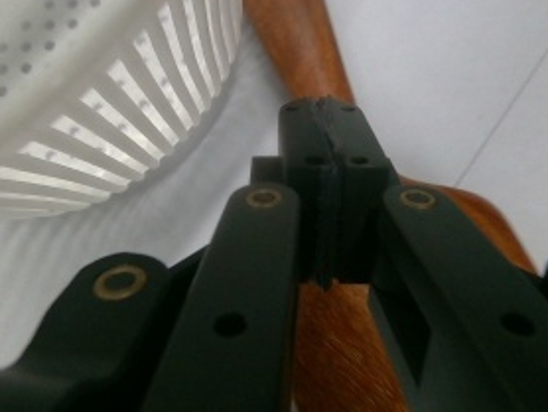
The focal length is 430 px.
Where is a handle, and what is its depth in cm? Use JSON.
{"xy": [286, 10], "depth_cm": 15.3}
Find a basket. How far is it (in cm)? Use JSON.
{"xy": [10, 60], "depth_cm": 15.8}
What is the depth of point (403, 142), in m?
0.166
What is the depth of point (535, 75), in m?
0.177
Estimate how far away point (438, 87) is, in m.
0.171
